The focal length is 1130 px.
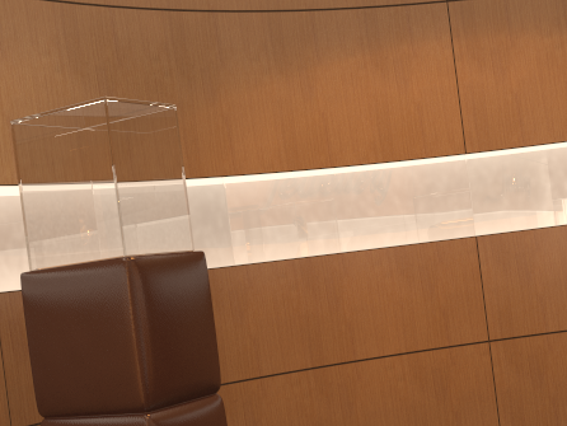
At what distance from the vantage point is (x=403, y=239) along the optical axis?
5516mm

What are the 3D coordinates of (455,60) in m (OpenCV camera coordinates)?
(0.83, -0.73, 5.67)

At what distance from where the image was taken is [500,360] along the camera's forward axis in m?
5.60

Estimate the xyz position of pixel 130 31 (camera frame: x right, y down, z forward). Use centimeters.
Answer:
(-66, -78, 485)

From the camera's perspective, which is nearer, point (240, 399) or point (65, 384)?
point (65, 384)

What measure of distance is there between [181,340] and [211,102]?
1753 millimetres

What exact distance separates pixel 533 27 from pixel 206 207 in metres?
1.93

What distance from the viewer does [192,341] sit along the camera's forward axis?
365cm

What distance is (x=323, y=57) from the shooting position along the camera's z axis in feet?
17.8

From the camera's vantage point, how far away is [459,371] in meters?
5.54

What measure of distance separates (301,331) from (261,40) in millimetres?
1354

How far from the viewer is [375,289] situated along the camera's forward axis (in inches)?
214

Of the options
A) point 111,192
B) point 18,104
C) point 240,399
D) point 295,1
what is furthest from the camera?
point 295,1

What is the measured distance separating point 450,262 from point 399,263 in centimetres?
27

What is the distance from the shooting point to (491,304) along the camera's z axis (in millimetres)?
5616

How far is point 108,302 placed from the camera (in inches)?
136

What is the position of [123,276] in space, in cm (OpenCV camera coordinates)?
(-49, 19, 344)

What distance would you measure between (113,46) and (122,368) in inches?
70.9

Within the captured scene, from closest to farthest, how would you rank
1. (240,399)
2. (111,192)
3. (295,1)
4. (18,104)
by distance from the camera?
(111,192), (18,104), (240,399), (295,1)

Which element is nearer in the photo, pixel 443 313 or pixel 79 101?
pixel 79 101

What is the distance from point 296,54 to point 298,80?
125 mm

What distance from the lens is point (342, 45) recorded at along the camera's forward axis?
5488 millimetres

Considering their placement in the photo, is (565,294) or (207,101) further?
(565,294)
